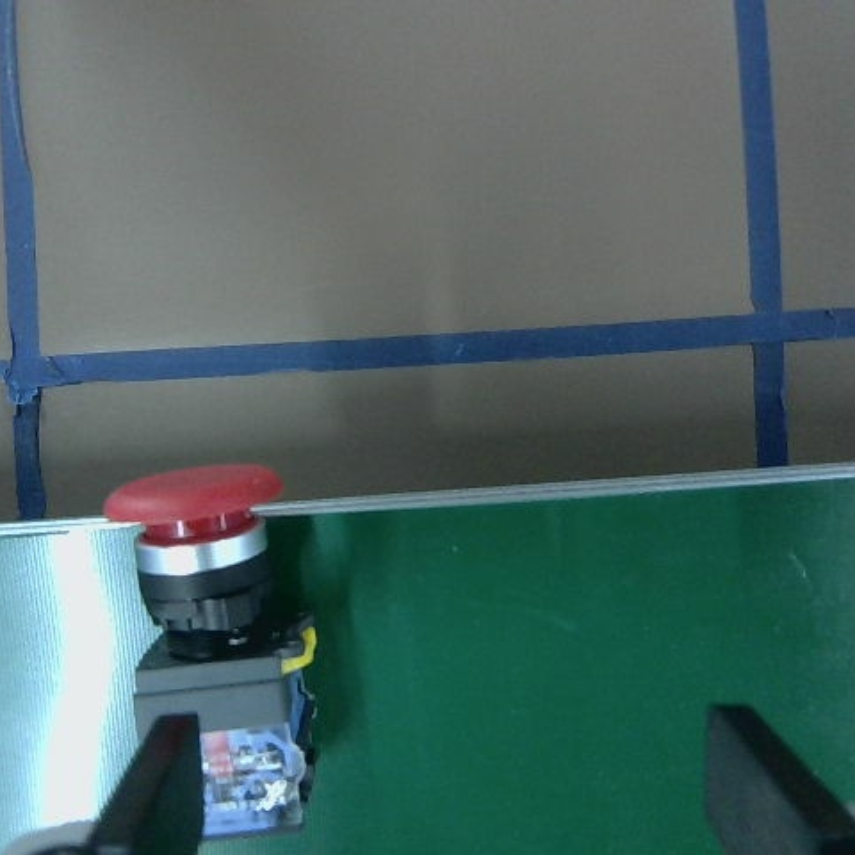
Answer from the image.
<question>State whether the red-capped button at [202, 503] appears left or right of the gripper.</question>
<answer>left</answer>
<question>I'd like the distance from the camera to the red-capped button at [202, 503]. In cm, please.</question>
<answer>around 19.3 cm</answer>
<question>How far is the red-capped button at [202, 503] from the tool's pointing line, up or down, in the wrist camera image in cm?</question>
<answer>up by 3.6 cm</answer>
